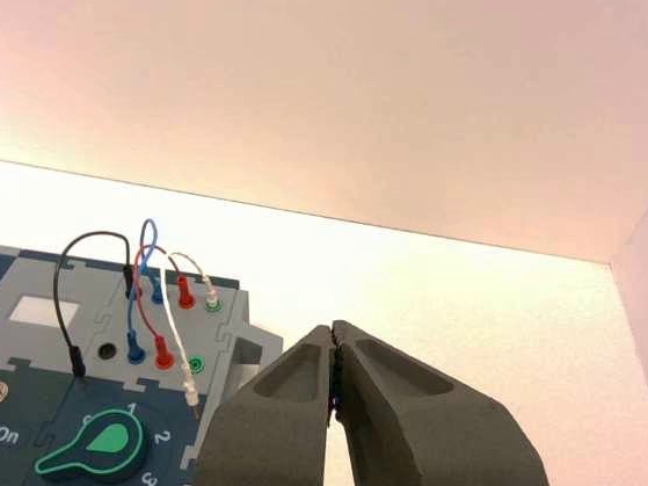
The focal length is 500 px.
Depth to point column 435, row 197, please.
About 57.4 centimeters.
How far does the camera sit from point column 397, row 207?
About 59.3 centimeters.
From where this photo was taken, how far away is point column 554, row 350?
About 50.9 centimeters.
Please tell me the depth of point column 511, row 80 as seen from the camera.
About 47.2 centimeters.
